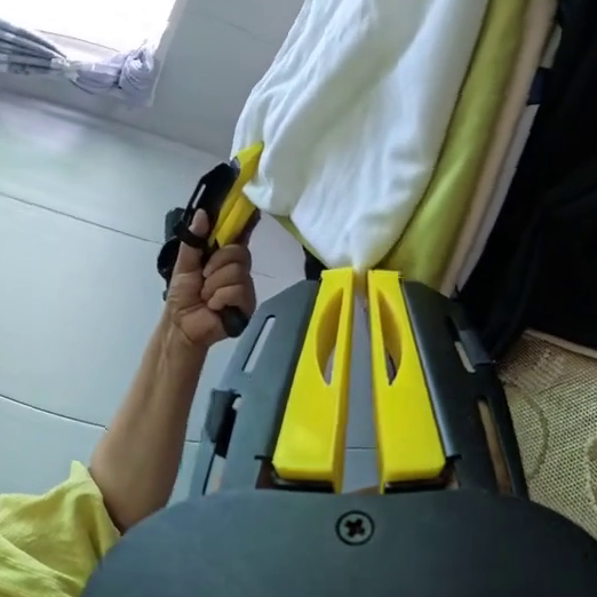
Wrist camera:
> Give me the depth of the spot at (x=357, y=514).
1.9 inches.
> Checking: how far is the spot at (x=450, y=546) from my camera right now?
1.5 inches.
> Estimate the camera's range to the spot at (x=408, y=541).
1.6 inches.
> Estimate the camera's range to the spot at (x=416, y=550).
1.6 inches.
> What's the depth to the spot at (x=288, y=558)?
1.7 inches.
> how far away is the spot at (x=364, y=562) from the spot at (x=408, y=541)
0.3 inches.
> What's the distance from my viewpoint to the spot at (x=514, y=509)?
1.6 inches.
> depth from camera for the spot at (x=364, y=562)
1.6 inches.
